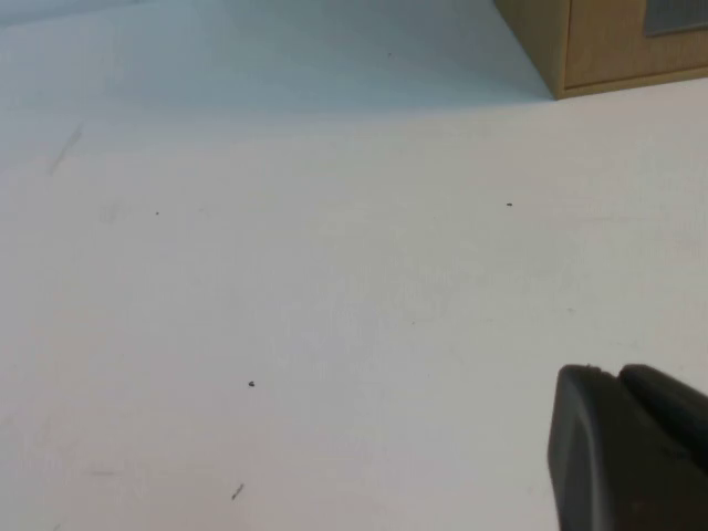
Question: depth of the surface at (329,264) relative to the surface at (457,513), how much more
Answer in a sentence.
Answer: The distance from the camera to the surface at (329,264) exceeds that to the surface at (457,513) by 102 mm.

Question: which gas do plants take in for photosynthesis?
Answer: carbon dioxide

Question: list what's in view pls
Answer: A pale marked surface, part of a brown boxy object with a grey panel, and dark gripper fingers at the lower right.

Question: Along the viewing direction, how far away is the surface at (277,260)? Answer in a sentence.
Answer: The surface at (277,260) sits 333 mm from the camera.

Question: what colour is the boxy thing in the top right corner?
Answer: It's a brown, wood-like tan with a dark grey panel on it.

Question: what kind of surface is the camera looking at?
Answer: a scuffed whitish flat surface

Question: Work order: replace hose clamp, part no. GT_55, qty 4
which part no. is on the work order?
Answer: GT_55

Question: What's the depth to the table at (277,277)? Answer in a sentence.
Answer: The table at (277,277) has a depth from the camera of 323 mm.

